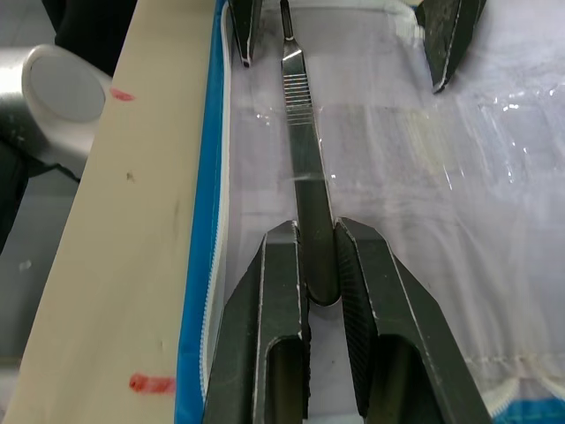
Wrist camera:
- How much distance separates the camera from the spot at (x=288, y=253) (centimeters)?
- About 8.0 cm.
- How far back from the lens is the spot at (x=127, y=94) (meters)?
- Close to 0.122 m.
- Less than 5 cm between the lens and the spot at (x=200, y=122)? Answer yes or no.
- No.
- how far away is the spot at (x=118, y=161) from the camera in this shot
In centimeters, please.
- That's 11.1 cm.
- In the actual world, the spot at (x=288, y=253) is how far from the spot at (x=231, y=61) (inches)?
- Around 3.2 in, point to point.
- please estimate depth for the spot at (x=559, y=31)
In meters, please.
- I'd say 0.138 m.
